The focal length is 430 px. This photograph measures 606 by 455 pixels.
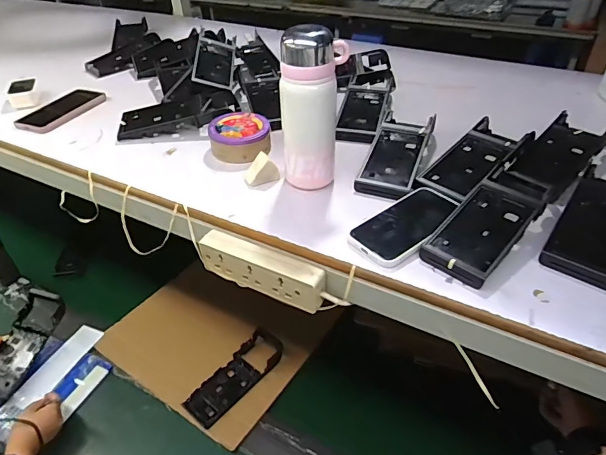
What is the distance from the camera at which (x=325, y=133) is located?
0.57 meters

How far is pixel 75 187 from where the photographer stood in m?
0.69

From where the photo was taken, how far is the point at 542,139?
26.62 inches

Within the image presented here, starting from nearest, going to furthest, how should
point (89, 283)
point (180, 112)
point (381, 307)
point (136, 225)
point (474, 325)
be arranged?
point (474, 325) < point (381, 307) < point (136, 225) < point (180, 112) < point (89, 283)

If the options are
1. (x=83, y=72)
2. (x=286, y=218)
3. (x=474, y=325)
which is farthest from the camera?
(x=83, y=72)

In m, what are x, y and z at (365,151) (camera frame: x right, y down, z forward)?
(0.096, -0.116, 0.658)

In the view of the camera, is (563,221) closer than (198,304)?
Yes

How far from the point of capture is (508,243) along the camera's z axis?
0.50m

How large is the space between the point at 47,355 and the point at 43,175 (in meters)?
0.47

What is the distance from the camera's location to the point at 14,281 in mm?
1131

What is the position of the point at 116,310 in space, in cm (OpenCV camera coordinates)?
(-52.1, 23.2, 120.0)

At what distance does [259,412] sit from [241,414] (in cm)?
3.4

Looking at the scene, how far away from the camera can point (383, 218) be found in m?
0.54

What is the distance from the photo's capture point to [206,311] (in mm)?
1010

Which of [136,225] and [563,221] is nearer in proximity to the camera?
[563,221]

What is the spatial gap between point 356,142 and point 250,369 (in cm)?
51.7

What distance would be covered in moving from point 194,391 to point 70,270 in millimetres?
568

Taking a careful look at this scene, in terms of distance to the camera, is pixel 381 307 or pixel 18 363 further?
pixel 18 363

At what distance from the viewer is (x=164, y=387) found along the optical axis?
0.88 meters

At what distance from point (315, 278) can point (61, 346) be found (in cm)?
77.1

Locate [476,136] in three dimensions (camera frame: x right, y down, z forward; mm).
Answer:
(268, -139, 662)

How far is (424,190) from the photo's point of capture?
587mm

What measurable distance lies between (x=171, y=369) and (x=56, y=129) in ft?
1.72
